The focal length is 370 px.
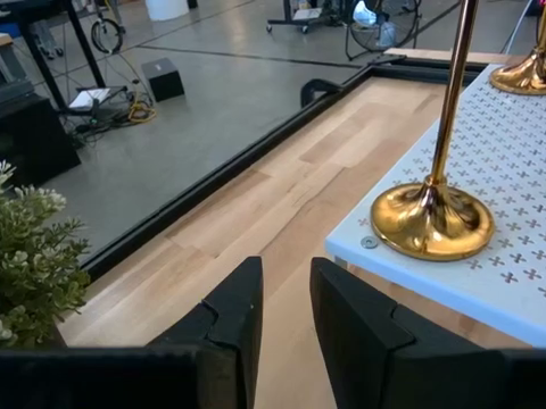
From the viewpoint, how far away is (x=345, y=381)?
0.260 ft

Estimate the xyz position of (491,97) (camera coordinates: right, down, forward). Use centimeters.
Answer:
(19.9, -9.8, 34.6)

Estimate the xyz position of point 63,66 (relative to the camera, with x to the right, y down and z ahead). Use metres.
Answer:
(-2.300, -1.515, 3.899)

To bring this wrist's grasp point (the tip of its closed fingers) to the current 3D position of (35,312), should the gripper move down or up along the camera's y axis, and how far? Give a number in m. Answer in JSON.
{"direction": "down", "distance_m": 0.054}

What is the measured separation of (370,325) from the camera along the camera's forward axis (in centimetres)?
6.7

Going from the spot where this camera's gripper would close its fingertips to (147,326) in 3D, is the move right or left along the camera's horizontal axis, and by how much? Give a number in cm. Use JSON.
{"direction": "left", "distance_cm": 13.4}

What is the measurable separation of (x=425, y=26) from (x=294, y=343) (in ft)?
12.569

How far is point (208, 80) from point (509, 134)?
3.340 m

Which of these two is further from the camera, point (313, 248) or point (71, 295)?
point (313, 248)

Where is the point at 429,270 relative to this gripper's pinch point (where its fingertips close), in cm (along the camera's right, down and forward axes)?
(7.9, 1.6, 9.1)

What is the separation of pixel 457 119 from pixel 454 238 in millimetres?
161

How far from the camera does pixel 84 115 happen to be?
2983 millimetres

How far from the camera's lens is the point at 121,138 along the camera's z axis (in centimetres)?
270.4

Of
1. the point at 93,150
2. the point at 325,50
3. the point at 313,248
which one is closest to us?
the point at 313,248

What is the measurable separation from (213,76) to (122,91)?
83.5cm

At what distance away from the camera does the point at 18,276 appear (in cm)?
23.8

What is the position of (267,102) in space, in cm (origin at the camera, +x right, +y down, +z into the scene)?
(-4.3, -76.8, 278.9)

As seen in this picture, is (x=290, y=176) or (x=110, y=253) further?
(x=290, y=176)

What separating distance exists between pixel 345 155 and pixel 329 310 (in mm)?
490

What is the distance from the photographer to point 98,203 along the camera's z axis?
2058 millimetres

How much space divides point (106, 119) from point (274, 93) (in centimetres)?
141.4

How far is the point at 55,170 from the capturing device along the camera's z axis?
2435 millimetres

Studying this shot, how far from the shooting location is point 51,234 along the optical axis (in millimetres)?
278

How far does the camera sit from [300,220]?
461 millimetres

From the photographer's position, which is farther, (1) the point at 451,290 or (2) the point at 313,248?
(2) the point at 313,248

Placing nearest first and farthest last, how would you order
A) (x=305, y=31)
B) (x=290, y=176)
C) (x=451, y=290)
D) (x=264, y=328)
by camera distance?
(x=451, y=290) → (x=264, y=328) → (x=290, y=176) → (x=305, y=31)

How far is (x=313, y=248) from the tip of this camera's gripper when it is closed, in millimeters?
316
